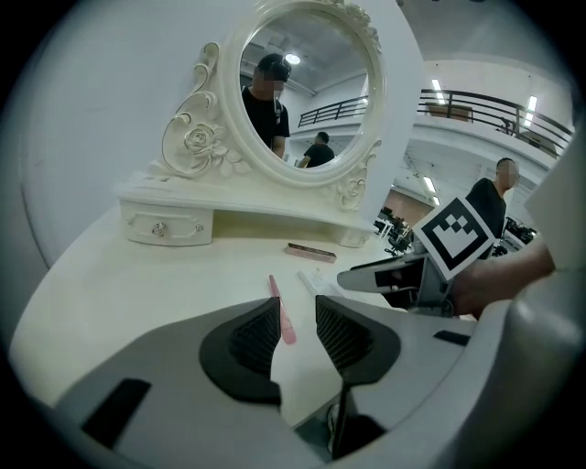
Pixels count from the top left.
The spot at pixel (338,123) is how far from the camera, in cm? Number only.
319.5
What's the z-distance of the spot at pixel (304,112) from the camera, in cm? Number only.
425.8
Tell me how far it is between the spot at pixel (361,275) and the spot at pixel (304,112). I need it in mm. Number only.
6153
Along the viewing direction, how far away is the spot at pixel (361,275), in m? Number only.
0.176
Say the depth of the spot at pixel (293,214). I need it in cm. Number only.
31.3
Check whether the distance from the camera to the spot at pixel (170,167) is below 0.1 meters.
no
